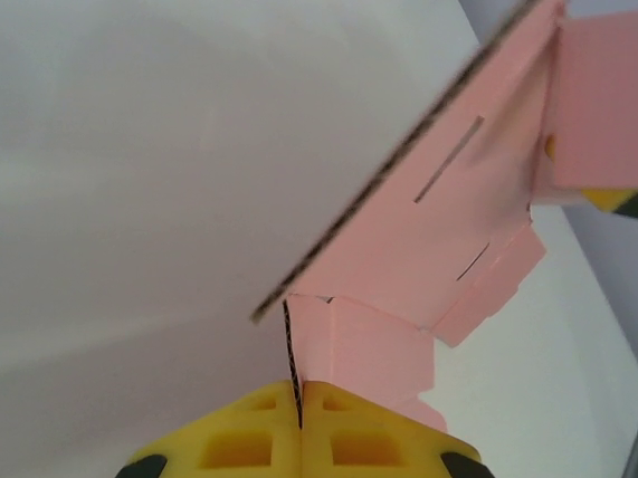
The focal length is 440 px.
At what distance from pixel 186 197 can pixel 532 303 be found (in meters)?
0.37

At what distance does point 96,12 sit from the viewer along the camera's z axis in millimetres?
221

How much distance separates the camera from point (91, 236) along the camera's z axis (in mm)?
177

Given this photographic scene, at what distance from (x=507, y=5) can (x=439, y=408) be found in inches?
25.60

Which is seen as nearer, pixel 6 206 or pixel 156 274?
pixel 6 206

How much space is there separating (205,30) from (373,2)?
0.872 ft

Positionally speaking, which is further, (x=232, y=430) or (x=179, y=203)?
(x=179, y=203)

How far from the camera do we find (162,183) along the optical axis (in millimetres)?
209

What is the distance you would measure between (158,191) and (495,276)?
20.3cm

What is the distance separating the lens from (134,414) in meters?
0.16

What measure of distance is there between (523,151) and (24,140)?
0.20 metres

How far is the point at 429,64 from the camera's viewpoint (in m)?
0.51

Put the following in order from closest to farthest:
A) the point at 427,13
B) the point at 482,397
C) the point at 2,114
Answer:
the point at 2,114, the point at 482,397, the point at 427,13

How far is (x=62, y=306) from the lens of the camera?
0.16m

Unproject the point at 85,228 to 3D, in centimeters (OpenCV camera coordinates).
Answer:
(-9.7, -0.4, 17.6)

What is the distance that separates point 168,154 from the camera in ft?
0.71

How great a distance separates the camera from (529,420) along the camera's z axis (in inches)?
13.87

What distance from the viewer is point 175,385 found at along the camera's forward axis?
6.98 inches

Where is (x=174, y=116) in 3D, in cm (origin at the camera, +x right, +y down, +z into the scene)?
(-7.7, -6.5, 22.9)

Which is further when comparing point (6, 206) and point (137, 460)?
point (6, 206)

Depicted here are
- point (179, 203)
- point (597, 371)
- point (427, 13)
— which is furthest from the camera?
point (427, 13)

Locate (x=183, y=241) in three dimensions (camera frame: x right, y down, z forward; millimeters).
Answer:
(-64, 1, 205)

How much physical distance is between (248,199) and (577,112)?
0.16 metres
